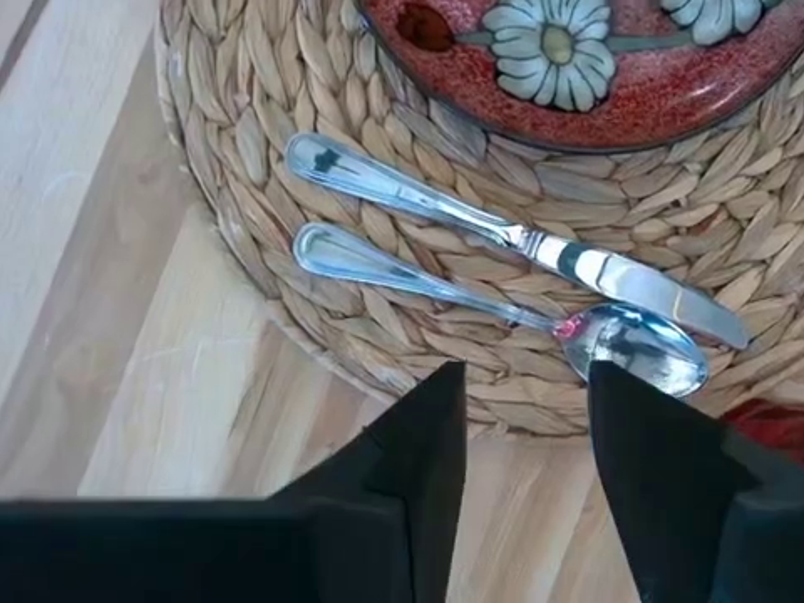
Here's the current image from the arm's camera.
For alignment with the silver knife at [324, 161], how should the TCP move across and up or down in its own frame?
It's 7.7 cm left and 3.0 cm up in the gripper's frame.

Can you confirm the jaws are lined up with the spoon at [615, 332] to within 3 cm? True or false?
false

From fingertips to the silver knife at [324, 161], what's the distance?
About 16.5 cm.

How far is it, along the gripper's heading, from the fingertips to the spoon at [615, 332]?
Around 10.4 cm forward.

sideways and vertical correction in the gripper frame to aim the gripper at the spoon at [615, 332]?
The sideways and vertical offset from the gripper's axis to the spoon at [615, 332] is 4.4 cm right and 3.2 cm down.

